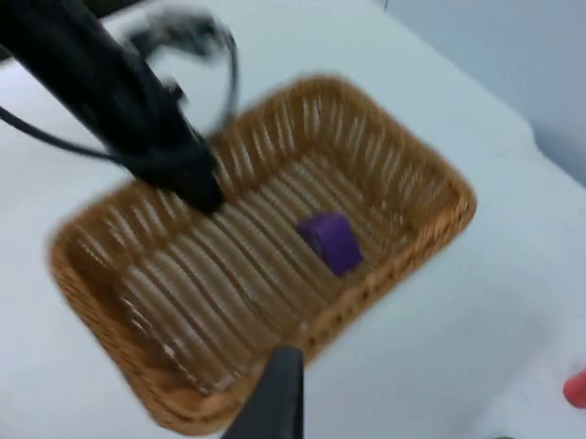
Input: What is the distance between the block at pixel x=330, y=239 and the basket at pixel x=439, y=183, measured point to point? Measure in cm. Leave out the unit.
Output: 11.7
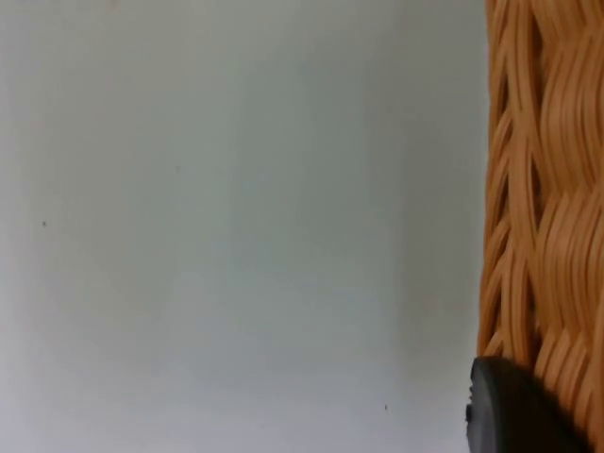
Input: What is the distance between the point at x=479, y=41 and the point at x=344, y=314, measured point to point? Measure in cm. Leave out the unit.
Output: 16.0
